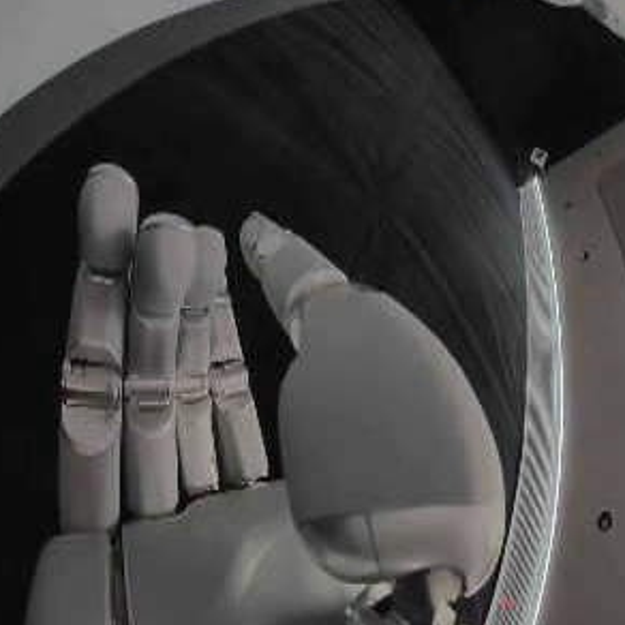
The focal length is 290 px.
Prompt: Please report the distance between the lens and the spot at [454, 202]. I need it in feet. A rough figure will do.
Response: About 5 feet.

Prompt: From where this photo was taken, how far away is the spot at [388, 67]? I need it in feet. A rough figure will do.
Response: About 5 feet.

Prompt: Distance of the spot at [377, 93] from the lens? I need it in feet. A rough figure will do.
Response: About 4 feet.

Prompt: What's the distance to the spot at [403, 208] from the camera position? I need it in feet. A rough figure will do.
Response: About 4 feet.

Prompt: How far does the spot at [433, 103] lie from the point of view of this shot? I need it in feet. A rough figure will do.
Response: About 5 feet.

